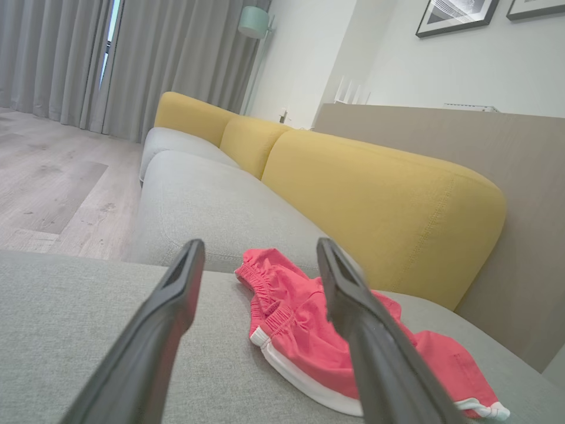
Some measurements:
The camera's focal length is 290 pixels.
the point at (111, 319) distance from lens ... 0.24 m
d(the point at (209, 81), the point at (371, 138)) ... 2.54 m
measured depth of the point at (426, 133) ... 1.17 m
